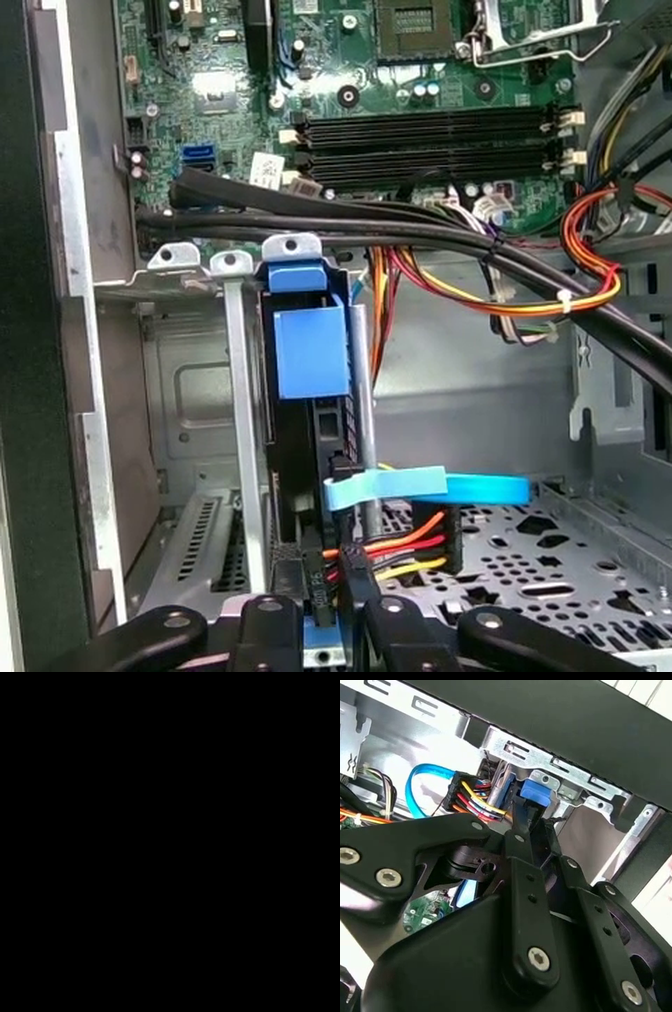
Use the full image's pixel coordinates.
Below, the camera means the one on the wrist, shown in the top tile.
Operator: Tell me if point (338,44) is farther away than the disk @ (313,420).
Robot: Yep.
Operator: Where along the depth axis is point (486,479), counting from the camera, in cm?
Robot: 16.3 cm.
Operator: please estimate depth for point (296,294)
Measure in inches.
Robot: 6.5 in.
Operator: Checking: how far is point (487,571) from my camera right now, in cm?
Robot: 24.3 cm.
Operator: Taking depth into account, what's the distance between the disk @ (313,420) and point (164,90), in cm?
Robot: 21.5 cm.
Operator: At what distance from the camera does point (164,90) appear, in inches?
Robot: 11.4 in.
